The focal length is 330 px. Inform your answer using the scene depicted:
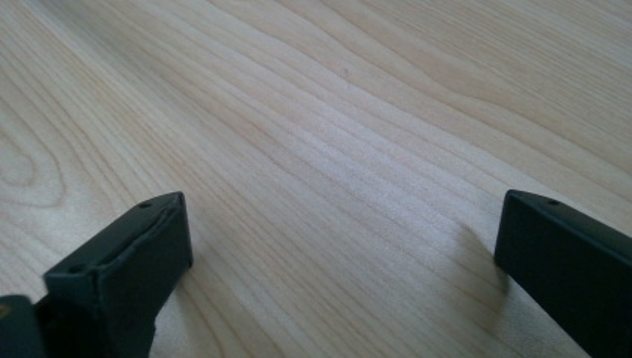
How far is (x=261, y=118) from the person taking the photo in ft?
0.388

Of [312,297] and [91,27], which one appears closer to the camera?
[312,297]

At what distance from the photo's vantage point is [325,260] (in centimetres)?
9.7

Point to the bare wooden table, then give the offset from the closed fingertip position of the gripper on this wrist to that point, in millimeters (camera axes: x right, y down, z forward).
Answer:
(336, 112), offset (-1, -31, 8)

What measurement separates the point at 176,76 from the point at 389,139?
8.5 centimetres

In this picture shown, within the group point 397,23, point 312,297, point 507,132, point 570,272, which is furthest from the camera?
point 397,23

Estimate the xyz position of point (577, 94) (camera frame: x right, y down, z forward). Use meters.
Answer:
(0.102, -0.033, 0.125)

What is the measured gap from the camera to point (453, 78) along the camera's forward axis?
12.8 centimetres

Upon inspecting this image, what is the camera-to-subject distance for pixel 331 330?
8.9 centimetres

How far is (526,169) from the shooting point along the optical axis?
0.111 m

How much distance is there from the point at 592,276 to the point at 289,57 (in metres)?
0.116

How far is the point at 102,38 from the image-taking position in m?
0.134

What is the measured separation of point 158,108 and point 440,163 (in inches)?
4.08

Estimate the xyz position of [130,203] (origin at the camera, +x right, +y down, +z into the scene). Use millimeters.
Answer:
(-59, 8, 103)

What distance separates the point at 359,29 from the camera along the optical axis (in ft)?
0.453

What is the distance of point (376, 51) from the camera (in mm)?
133

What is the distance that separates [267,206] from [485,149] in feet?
0.258

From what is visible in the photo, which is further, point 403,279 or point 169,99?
point 169,99
